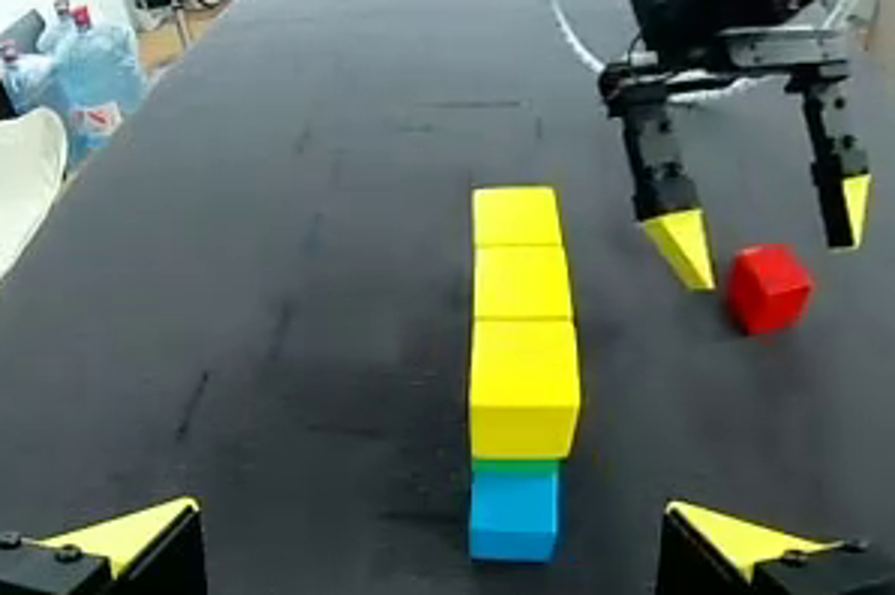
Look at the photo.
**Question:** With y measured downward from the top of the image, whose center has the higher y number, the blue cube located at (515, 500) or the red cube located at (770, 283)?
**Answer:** the blue cube

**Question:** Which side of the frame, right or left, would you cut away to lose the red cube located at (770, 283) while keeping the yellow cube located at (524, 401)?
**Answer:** right

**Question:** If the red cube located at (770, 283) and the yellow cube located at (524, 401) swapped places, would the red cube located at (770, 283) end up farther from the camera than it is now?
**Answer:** no

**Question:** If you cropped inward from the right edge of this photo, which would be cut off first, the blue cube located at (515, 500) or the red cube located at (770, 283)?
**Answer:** the red cube

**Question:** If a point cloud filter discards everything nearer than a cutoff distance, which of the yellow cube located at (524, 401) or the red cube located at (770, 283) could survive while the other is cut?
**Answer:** the red cube

